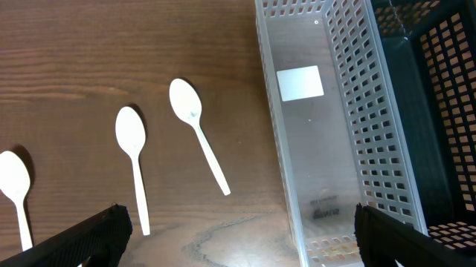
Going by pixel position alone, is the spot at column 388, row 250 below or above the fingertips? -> In the image, the spot at column 388, row 250 is below the fingertips.
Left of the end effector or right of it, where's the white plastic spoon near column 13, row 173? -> Confirmed: left.
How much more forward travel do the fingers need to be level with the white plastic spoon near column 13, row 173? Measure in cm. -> 18.3 centimetres in the pointing direction.
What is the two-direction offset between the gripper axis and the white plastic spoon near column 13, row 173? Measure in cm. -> Move the gripper 29.1 centimetres to the left and 10.9 centimetres down.
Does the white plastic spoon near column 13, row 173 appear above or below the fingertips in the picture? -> In the picture, the white plastic spoon near column 13, row 173 is above the fingertips.
